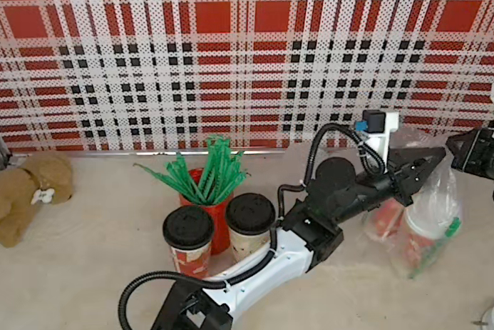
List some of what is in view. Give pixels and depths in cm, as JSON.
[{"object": "brown teddy bear", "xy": [3, 203], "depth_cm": 99.3}]
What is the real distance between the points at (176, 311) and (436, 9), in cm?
75.9
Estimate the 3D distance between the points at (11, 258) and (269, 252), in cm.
59.2
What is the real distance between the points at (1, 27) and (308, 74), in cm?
62.5
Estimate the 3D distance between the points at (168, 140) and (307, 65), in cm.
38.0
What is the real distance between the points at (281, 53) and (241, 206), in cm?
37.4
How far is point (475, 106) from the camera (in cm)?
117.1
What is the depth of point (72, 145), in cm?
125.8
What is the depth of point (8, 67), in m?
1.086
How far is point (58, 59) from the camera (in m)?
1.079
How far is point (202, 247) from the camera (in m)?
0.875
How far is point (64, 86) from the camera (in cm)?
113.0
